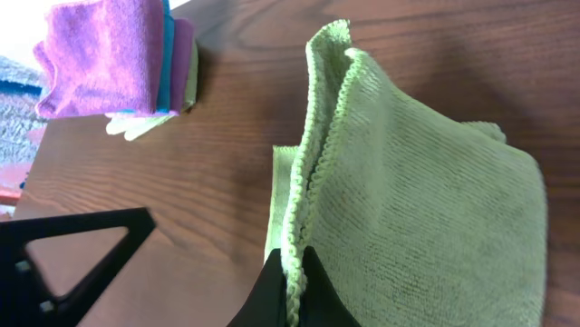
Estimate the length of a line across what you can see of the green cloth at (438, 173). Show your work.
True size ~ 17.9 cm
Edge pixels: (273, 173), (540, 173)
Size in pixels = 540 - 273 = 267 px
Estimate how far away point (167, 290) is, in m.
0.297
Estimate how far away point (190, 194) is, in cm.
31.8
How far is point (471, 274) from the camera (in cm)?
14.6
